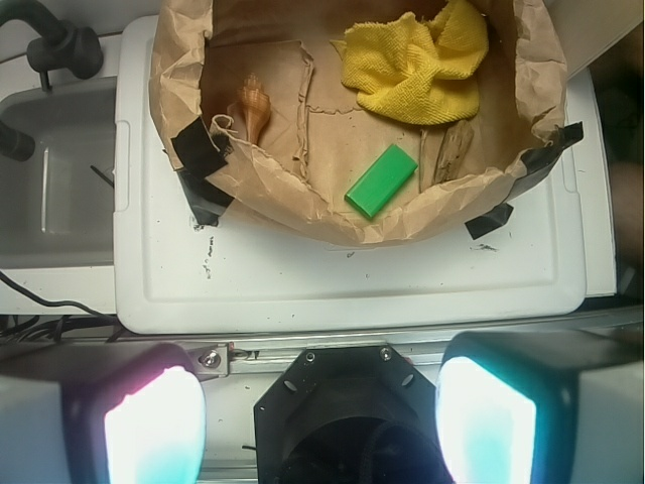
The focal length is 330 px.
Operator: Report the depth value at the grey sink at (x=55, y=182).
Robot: 0.294 m
